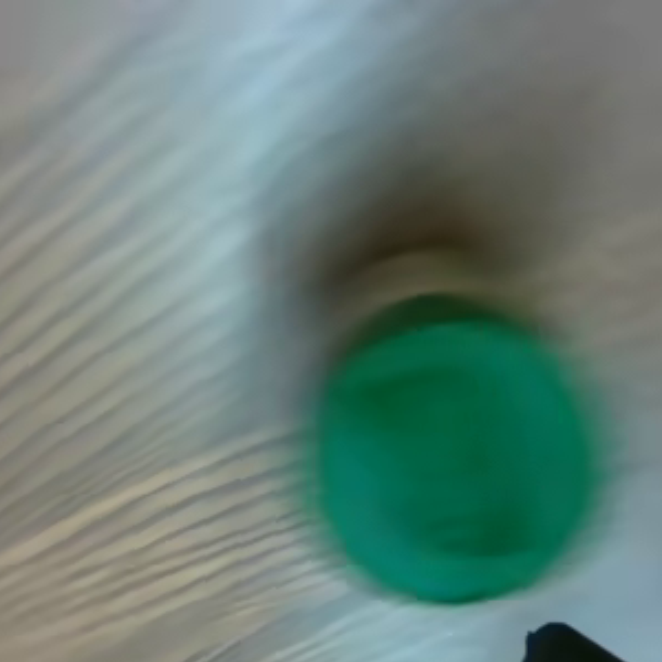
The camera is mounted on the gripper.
1. How far into the scene is the green lid, counting from the camera? [cm] Tell me briefly.
The camera is 16.0 centimeters from the green lid.
2. Is the breadth of the green lid smaller than 20 centimeters? Reply YES or NO.
YES
